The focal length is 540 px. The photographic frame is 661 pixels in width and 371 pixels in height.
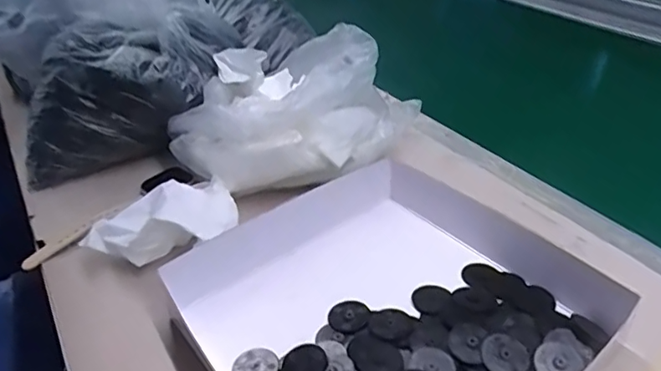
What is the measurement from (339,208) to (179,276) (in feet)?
0.431

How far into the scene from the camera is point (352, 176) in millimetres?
416

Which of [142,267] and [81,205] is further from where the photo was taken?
[81,205]

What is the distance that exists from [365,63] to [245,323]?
232mm

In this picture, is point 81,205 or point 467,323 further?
point 81,205

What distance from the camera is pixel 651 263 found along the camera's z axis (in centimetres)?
38.1

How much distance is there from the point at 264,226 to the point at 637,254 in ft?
0.886

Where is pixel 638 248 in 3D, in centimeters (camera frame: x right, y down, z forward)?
(22.8, 4.7, 39.6)

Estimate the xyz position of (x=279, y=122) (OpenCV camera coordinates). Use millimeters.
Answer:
(-39, -49, 416)

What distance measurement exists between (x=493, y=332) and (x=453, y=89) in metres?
1.034

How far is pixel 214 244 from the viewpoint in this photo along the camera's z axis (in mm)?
356

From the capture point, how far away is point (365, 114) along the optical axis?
18.15 inches

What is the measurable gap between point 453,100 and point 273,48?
800mm

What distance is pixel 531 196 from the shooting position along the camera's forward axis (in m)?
0.448

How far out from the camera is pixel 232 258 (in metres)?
0.368

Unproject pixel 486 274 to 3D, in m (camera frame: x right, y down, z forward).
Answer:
(0.109, 0.062, 0.373)

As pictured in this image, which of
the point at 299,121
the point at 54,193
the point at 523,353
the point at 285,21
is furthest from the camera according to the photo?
the point at 285,21

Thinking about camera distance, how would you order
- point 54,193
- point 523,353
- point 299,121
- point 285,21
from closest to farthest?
point 523,353 < point 299,121 < point 54,193 < point 285,21

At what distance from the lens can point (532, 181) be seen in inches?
18.58

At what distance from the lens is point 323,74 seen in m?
0.438

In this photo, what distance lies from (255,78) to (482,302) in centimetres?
24.9

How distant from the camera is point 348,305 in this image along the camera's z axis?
1.153 feet

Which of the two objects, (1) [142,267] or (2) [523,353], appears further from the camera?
(1) [142,267]
